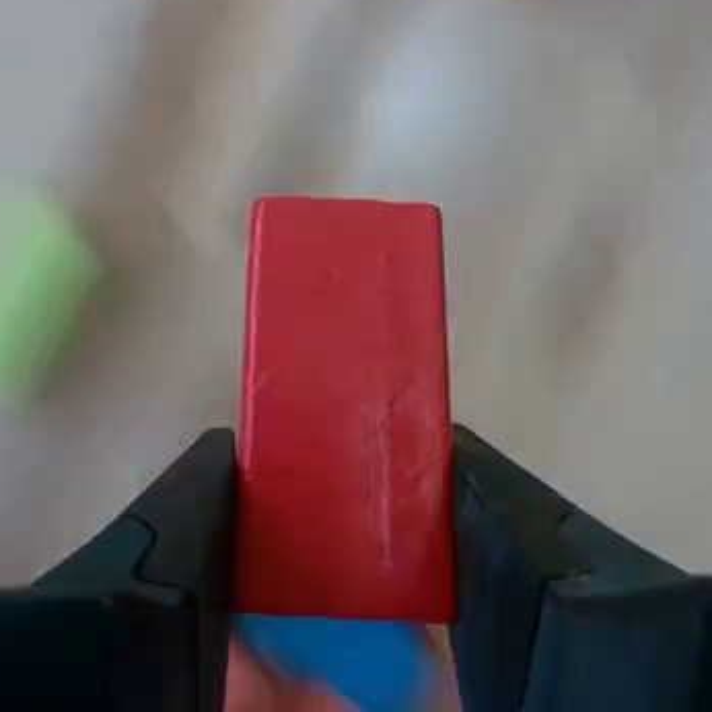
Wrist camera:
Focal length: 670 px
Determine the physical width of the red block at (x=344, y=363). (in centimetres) Something like 2.8 cm.
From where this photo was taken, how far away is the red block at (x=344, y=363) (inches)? 3.6 in or so.
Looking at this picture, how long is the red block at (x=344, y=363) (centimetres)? Around 5.8 cm long.
